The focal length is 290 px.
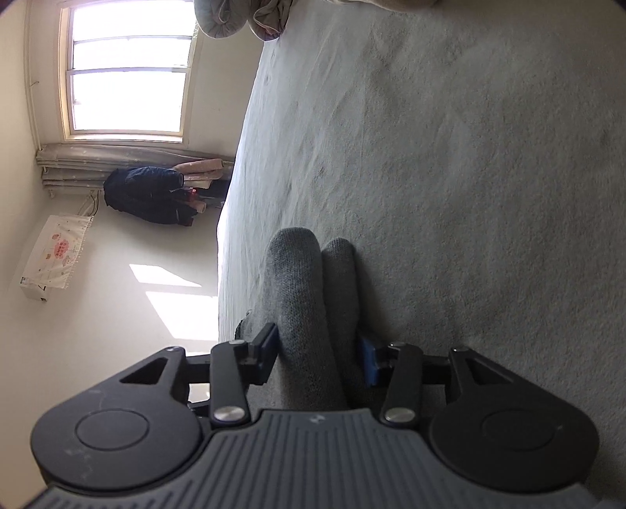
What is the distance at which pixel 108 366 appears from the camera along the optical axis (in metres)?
1.570

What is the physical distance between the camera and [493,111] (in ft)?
0.285

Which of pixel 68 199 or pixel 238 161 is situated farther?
pixel 68 199

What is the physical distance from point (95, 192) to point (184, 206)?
3.586 feet

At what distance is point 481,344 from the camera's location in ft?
0.300

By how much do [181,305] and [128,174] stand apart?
1.276m

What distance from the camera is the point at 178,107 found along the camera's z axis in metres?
2.130

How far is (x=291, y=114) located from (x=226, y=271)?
3.099ft

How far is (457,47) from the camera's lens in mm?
98

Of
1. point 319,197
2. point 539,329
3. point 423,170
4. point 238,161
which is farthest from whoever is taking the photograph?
point 238,161

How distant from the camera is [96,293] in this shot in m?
1.816

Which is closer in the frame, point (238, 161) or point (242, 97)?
point (238, 161)

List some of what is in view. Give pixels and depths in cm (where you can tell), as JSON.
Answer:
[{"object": "dark jacket", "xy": [145, 192], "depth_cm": 216.7}, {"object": "bright window", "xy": [125, 74]}]

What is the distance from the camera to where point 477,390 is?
0.058m

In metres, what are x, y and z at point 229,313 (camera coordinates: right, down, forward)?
(-0.319, 0.202, 1.038)

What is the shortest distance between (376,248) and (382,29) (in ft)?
0.530

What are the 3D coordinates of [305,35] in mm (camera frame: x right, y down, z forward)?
(-14, -347, 353)

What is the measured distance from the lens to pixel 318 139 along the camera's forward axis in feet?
0.890
